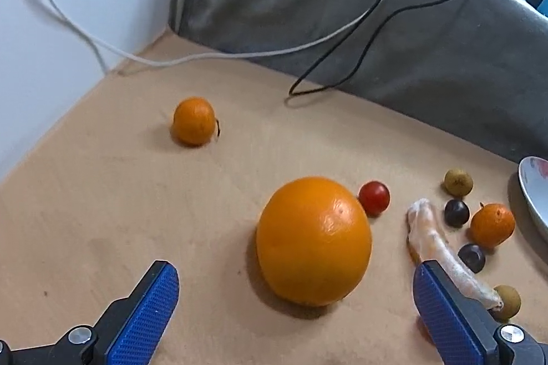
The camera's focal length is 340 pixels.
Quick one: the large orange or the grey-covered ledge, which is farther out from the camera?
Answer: The grey-covered ledge
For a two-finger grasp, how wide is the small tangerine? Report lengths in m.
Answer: 0.037m
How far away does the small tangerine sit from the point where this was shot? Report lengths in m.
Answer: 0.244m
